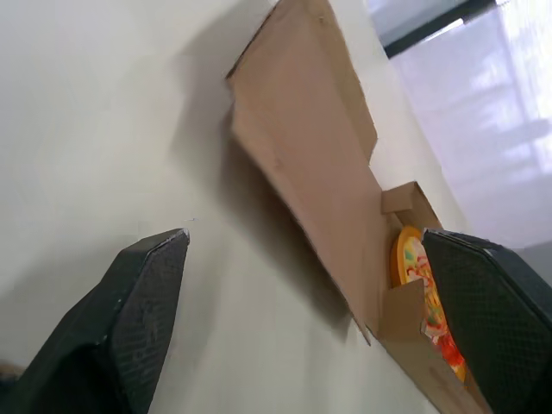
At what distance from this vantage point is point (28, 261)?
8.7cm

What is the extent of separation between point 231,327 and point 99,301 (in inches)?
3.24

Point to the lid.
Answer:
[310, 164]

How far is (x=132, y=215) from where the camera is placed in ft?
0.381

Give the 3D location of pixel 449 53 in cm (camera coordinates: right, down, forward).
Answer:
(38.2, -34.6, 75.2)

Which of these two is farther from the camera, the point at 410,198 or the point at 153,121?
the point at 410,198

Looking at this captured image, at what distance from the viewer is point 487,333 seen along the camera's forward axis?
2.79 inches

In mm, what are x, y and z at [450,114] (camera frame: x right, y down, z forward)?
(423, -230, 830)

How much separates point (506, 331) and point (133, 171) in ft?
0.387

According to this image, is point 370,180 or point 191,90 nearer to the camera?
point 191,90

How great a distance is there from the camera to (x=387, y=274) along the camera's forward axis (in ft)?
1.001

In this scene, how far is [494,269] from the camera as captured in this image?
2.69 inches

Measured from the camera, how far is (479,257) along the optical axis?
0.240 feet

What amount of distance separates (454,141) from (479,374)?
35.76 inches

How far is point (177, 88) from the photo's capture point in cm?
15.4

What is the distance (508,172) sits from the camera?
891 mm

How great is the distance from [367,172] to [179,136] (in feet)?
0.730

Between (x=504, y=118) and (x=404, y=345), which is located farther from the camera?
(x=504, y=118)
